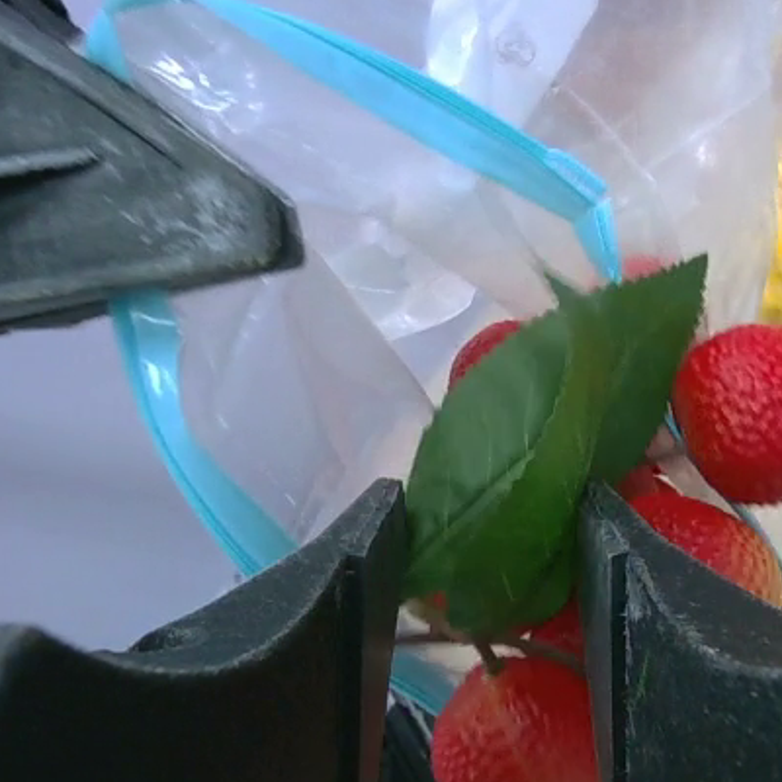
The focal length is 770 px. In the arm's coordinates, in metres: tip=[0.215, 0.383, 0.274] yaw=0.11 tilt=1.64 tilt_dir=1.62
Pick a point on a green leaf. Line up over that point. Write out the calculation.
Green leaf: pixel (505, 456)
Going straight down, the gripper lands at: (488, 494)
Gap right in the image ≈ 0.014 m
Gap up in the image ≈ -0.007 m (measured parallel to the ground, though from here the point appears above the landing spot)
Image right, in the arm's axes = (cos(yaw), sin(yaw)) = (cos(0.11), sin(0.11)) = (0.994, 0.110)
Image up, in the arm's axes = (-sin(yaw), cos(yaw)) = (-0.110, 0.994)
Move = gap right * image right + gap up * image up = 0.014 * (0.994, 0.110) + (-0.007) * (-0.110, 0.994) = (0.015, -0.005) m
New position = tip + move = (0.215, 0.383) + (0.015, -0.005) = (0.230, 0.378) m
Length of the move = sqrt(0.015^2 + (-0.005)^2) = 0.016 m
Lined up to begin with (within 0.02 m)? 0.016 < 0.02, so yes
